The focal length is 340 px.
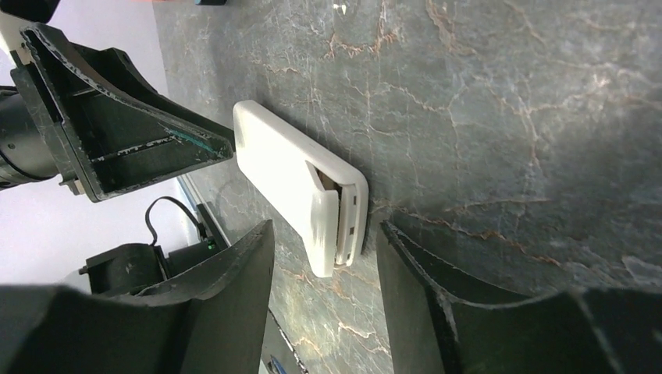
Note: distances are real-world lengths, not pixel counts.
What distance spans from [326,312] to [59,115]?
0.675 ft

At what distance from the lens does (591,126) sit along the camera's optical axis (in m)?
0.077

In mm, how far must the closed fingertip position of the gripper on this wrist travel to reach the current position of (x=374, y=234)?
26

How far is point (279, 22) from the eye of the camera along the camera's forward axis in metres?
0.185

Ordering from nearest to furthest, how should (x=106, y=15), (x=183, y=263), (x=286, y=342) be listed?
(x=286, y=342)
(x=183, y=263)
(x=106, y=15)

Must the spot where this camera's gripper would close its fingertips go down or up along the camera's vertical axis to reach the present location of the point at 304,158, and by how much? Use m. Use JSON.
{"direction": "up", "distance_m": 0.031}

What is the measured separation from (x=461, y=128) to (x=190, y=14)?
1.038 ft

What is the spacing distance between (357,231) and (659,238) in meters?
0.101

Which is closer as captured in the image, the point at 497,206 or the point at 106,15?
the point at 497,206

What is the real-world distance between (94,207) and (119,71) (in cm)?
50.3

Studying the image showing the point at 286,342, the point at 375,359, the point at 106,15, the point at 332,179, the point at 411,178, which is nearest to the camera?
the point at 411,178

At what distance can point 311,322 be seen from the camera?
260 mm

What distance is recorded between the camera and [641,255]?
76mm

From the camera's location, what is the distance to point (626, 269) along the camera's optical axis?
7.9 centimetres

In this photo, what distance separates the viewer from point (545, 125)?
0.281 feet

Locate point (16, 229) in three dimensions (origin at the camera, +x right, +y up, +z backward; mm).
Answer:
(-549, -73, -588)

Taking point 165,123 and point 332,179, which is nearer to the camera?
point 332,179

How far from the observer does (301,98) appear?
7.33 inches

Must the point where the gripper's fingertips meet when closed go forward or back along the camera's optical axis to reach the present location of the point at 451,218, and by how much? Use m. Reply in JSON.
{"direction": "back", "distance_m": 0.031}

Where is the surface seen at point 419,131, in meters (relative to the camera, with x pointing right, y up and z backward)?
(0.032, 0.020, -0.121)

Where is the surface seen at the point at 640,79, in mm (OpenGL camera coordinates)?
(64, 22, -69)

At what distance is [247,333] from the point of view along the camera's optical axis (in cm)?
10.5

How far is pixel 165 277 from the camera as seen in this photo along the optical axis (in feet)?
1.337

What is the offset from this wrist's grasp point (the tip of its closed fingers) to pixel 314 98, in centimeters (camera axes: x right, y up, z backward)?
(-0.6, 6.3, -2.4)

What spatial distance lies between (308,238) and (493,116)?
0.101 meters

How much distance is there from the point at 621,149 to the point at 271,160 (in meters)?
0.155

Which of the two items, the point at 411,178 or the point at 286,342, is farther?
the point at 286,342
